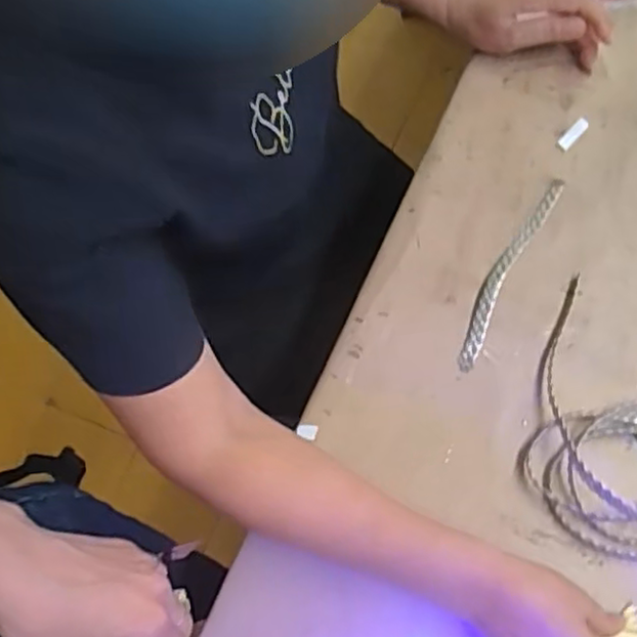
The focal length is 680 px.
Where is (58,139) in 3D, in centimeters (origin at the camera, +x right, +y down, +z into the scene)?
(-11.8, -8.1, 34.9)

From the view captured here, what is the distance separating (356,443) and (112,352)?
0.701 ft

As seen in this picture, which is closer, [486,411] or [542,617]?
[542,617]

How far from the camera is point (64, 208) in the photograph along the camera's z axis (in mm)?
347

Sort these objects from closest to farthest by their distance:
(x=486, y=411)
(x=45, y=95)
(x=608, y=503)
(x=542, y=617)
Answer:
(x=45, y=95) < (x=542, y=617) < (x=608, y=503) < (x=486, y=411)

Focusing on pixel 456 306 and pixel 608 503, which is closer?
pixel 608 503

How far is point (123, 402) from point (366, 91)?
108.8 cm

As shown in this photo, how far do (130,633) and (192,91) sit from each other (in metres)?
0.308

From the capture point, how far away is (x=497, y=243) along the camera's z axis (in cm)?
57.2

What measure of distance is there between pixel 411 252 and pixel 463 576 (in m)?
0.275

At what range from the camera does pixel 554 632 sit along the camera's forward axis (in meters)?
0.394

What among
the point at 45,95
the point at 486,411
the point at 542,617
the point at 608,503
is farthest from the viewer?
the point at 486,411

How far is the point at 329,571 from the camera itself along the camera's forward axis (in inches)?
19.97

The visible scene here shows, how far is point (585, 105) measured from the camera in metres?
0.605

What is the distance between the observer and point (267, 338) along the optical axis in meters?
0.761

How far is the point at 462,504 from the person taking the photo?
0.511 meters

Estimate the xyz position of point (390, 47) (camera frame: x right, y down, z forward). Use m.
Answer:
(0.156, -0.549, 1.450)

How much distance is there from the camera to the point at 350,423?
21.40 inches

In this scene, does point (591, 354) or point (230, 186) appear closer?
point (230, 186)

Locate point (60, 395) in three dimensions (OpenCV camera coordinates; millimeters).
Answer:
(-493, 157, 1417)

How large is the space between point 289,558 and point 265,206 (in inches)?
10.25

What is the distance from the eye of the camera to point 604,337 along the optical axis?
0.538 m

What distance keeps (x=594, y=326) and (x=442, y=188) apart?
0.576ft
